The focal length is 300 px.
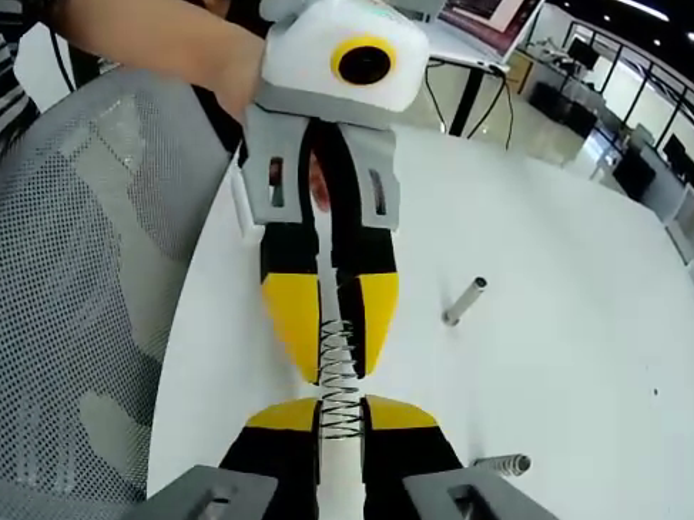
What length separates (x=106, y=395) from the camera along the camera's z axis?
0.517ft

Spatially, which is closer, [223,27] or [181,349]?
[223,27]

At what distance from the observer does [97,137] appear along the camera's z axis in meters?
0.17

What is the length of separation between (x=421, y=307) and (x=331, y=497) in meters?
0.17

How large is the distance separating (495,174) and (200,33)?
440 mm

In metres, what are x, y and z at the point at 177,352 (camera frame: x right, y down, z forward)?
(-0.129, 0.071, 0.198)

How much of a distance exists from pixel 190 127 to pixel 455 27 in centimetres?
59.7

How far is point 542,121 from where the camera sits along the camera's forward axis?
11.355 feet

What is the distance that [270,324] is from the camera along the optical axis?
227 mm

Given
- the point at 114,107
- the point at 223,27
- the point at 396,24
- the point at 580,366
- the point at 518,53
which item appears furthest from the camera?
the point at 518,53

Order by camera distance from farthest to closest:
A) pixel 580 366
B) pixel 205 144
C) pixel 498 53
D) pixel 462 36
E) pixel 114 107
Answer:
pixel 462 36 → pixel 498 53 → pixel 205 144 → pixel 580 366 → pixel 114 107

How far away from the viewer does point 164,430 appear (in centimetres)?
15.9

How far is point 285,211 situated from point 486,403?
212mm

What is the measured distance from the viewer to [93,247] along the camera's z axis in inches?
7.02

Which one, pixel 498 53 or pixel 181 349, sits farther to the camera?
pixel 498 53

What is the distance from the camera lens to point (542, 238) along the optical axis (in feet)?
1.15

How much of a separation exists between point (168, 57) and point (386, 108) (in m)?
0.16

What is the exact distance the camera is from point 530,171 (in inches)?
18.62

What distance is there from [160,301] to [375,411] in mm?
232

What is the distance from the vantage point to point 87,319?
0.533ft

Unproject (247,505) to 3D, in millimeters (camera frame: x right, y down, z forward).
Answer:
(-19, 50, 44)

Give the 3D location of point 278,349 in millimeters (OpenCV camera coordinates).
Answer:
(-51, 67, 215)

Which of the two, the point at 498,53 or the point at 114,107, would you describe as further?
the point at 498,53
